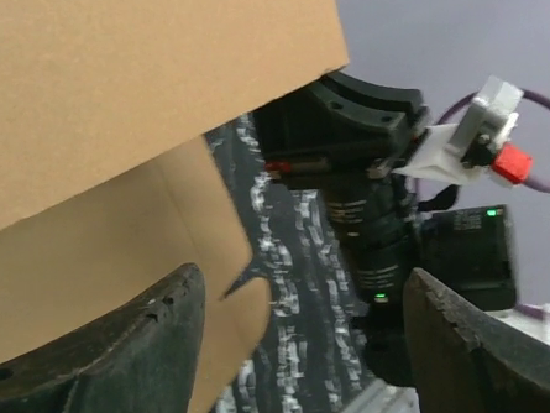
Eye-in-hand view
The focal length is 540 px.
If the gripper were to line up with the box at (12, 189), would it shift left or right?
Left.
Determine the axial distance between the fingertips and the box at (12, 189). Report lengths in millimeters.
15 millimeters.
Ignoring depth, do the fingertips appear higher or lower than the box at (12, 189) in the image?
Lower.
